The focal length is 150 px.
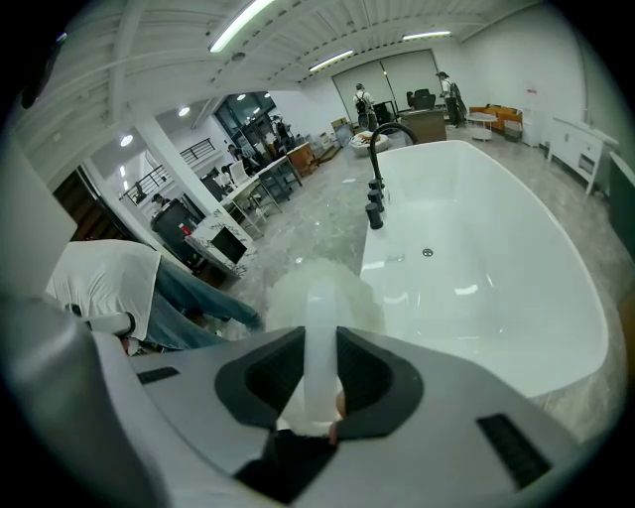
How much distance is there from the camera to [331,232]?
157.6 cm

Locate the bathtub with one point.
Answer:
(486,288)

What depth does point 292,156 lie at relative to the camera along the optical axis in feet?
11.42

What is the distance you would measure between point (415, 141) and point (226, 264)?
2004mm

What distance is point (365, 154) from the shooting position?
112.05 inches

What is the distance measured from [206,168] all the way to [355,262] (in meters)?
9.35

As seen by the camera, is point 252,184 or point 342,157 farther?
point 342,157

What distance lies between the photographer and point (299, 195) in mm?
2868

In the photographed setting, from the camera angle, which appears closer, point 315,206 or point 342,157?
point 315,206

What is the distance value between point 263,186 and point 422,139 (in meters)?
2.46

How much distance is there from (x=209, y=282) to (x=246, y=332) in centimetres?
116.0

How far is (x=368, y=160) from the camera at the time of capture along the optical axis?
2659mm

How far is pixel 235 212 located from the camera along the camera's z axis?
7.881 feet

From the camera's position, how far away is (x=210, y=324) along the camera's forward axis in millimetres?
1464

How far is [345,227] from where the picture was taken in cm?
152.9

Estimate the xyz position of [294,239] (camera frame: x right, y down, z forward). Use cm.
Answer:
(-33.2, -20.1, 181.8)

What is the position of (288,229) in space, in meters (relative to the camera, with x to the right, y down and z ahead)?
(-0.468, -0.373, 2.080)

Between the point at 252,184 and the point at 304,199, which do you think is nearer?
the point at 252,184

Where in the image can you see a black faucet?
(376, 189)
